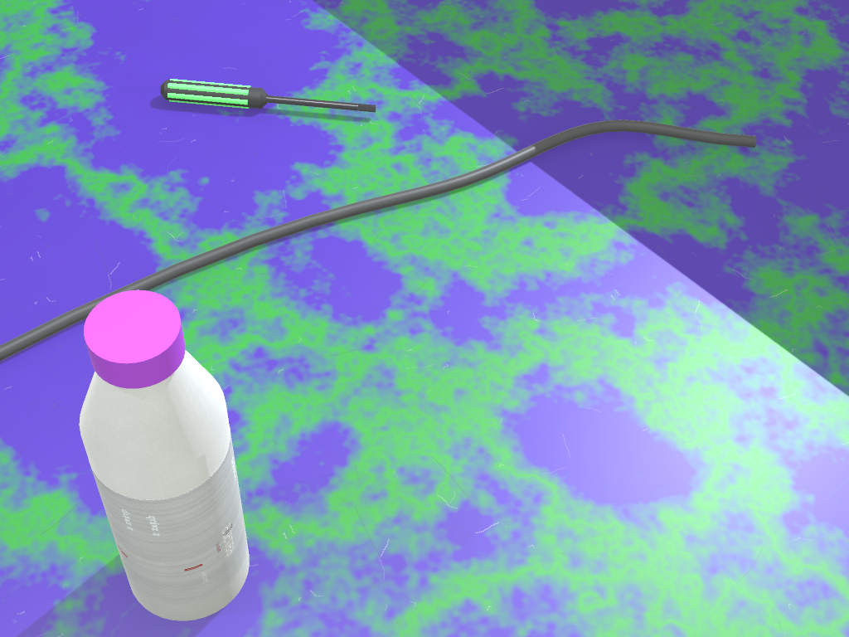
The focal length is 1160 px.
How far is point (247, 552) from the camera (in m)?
0.479
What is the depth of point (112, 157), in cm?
64.3
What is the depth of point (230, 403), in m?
0.540
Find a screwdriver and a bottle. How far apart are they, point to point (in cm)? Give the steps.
Screwdriver: at (240, 96), depth ≈ 66.5 cm
Bottle: at (162, 459), depth ≈ 38.4 cm
Difference across the image ≈ 17.5 cm
Depth difference = 66.5 − 38.4 = 28.1 cm
Distance = √(difference across the image² + depth difference²) = √(17.5² + 28.1²) = 33.1 cm
